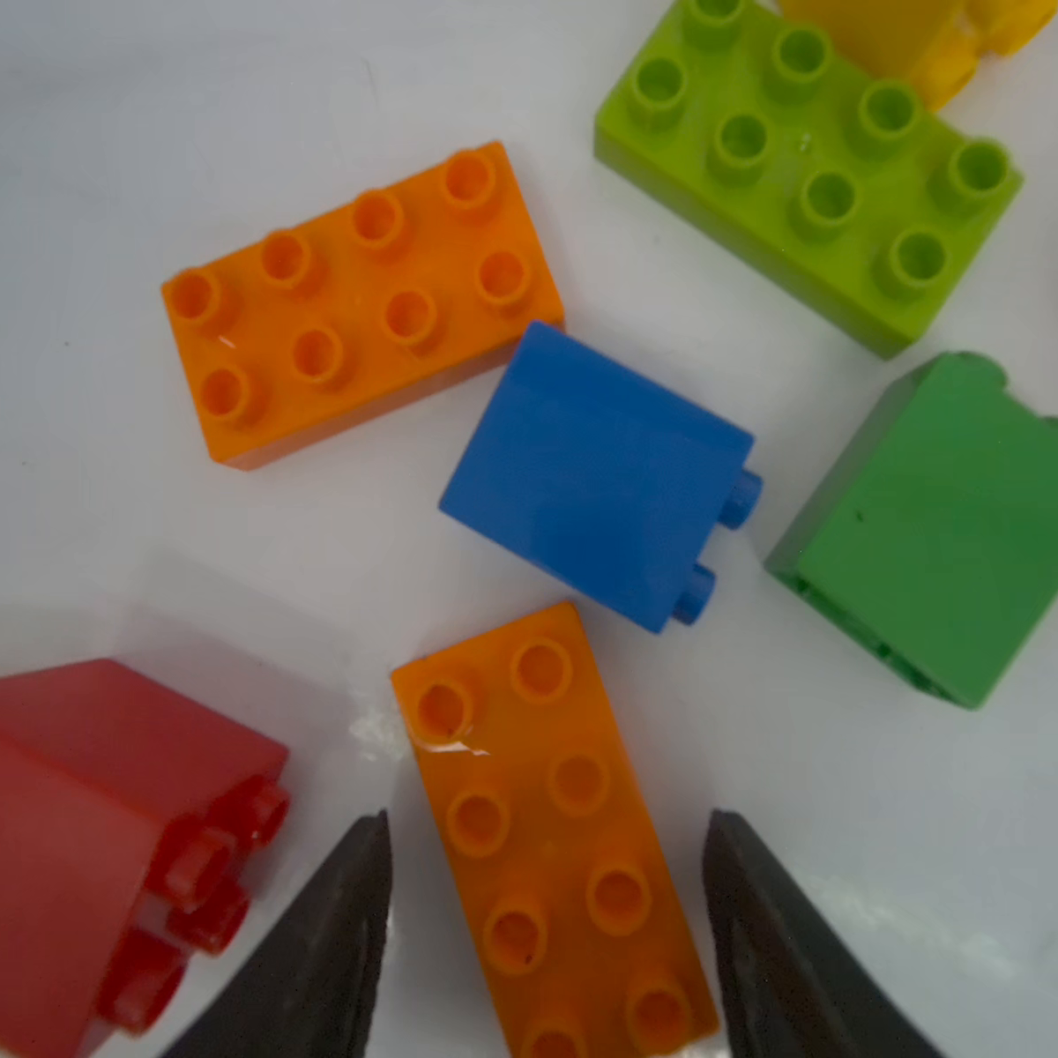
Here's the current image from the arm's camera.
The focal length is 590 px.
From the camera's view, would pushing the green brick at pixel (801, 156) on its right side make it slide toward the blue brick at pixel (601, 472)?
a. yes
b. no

a

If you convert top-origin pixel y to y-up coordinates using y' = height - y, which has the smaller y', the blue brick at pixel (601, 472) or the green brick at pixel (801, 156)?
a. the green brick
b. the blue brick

b

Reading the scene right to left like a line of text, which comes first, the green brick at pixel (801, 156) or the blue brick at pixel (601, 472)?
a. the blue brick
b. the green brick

b

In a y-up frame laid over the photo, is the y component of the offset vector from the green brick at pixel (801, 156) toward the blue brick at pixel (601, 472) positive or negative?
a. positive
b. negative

b

